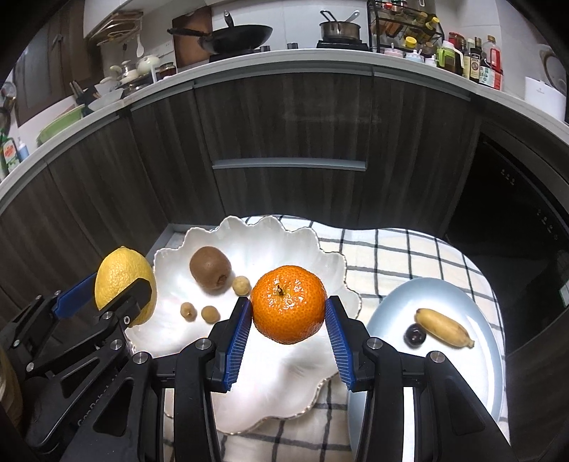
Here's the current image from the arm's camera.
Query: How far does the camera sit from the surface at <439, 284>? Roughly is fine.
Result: 10 inches.
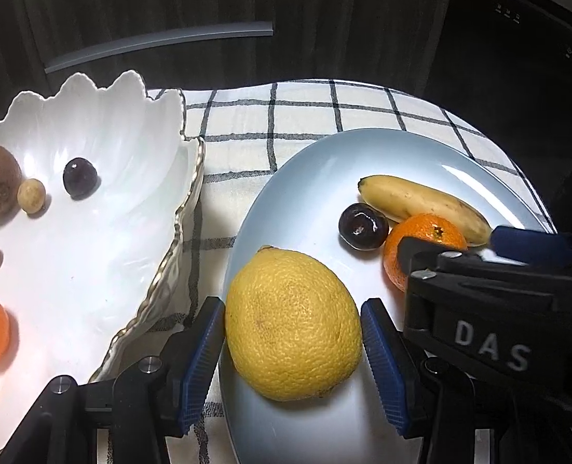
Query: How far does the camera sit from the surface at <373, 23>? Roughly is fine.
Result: 24 inches.
